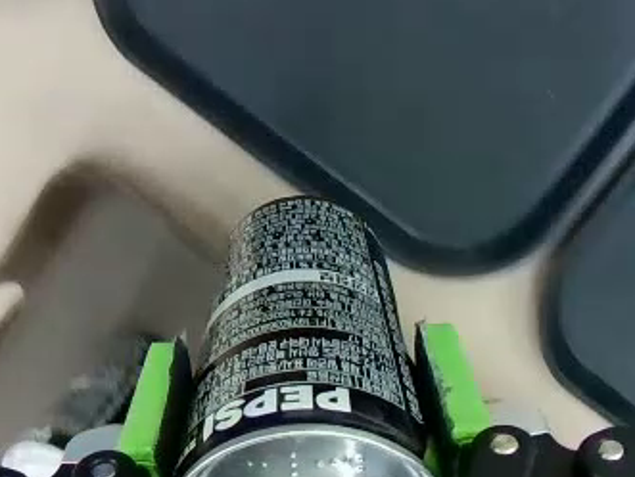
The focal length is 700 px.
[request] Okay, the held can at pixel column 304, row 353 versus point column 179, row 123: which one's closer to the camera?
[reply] held can at pixel column 304, row 353
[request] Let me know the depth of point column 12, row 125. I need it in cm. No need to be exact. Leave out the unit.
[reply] 35
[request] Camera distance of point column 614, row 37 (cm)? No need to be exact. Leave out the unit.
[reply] 30
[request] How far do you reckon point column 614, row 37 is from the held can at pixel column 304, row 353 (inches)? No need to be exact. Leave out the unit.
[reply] 10
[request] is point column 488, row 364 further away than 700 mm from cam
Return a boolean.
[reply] false
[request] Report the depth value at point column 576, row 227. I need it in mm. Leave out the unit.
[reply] 330
